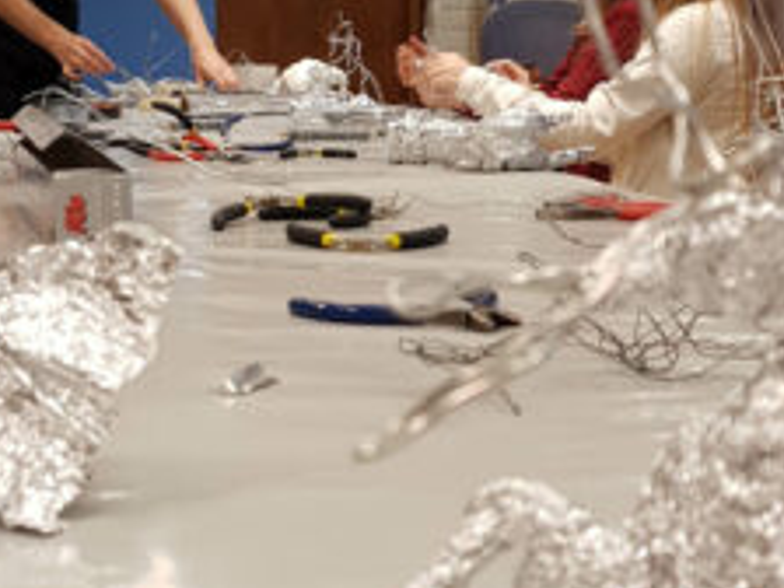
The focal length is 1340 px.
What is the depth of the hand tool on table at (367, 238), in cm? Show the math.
Edge pixels: (286, 236), (448, 238)
Real span across the view ≈ 14.0 cm
Span in the image = √((448 - 286)² + (238 - 236)²) = 162 px
Depth = focal length × real span / span in the image = 1340 × 14.0 / 162 = 115.8 cm
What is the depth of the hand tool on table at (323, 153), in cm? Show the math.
Edge pixels: (278, 153), (357, 153)
Real span across the view ≈ 11.2 cm
Span in the image = 357 - 278 = 79 px
Depth = focal length × real span / span in the image = 1340 × 11.2 / 79 = 190.0 cm
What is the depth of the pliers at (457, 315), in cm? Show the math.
Edge pixels: (288, 311), (509, 312)
Real span across the view ≈ 14.6 cm
Span in the image = √((509 - 288)² + (312 - 311)²) = 221 px
Depth = focal length × real span / span in the image = 1340 × 14.6 / 221 = 88.5 cm
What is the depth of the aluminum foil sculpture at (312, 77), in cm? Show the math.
Edge pixels: (276, 85), (348, 81)
Real span across the view ≈ 15.3 cm
Span in the image = √((348 - 276)² + (85 - 81)²) = 72 px
Depth = focal length × real span / span in the image = 1340 × 15.3 / 72 = 284.8 cm
